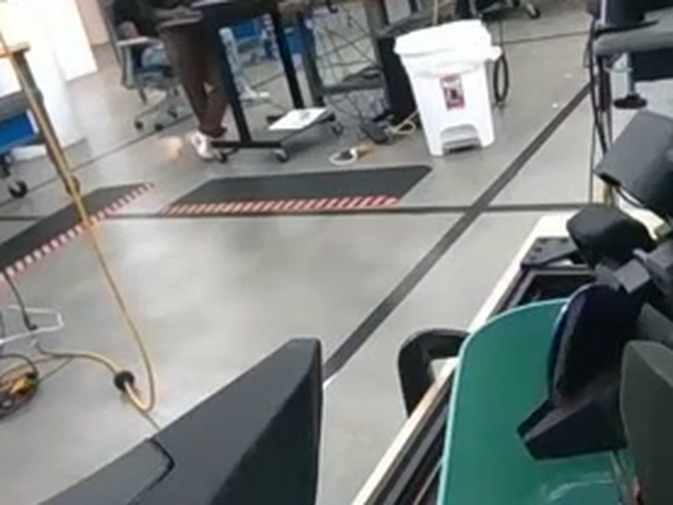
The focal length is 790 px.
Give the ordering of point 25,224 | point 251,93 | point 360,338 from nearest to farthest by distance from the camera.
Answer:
1. point 360,338
2. point 25,224
3. point 251,93

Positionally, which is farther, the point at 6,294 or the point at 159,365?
the point at 6,294

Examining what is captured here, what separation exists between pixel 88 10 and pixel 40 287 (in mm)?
2733

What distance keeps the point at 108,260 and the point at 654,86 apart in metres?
3.089

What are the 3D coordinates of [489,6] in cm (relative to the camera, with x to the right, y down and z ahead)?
(110.3, -177.4, 554.3)

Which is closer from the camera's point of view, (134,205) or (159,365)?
(159,365)

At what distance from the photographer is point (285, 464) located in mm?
82

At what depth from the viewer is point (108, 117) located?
18.055 ft

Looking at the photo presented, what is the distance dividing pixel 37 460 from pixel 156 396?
37.1 cm

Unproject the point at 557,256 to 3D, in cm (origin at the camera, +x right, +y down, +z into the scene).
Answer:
(21.2, 0.3, 73.8)

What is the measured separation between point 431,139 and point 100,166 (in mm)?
2432

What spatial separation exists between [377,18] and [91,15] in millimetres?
2185

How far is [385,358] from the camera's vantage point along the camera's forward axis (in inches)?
92.85

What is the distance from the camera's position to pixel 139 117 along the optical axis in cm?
566.2

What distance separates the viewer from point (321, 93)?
16.251 feet

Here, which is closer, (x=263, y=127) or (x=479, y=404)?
(x=479, y=404)

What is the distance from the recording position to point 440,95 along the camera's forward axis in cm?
380.6

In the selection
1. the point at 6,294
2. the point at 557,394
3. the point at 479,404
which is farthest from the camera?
the point at 6,294

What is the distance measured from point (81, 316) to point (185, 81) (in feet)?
6.283

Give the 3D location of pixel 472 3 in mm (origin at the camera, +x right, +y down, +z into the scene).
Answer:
(889, -1622, 5029)

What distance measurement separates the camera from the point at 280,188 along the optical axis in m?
4.059

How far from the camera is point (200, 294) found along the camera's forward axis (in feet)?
10.229

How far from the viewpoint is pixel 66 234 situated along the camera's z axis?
426.3 cm
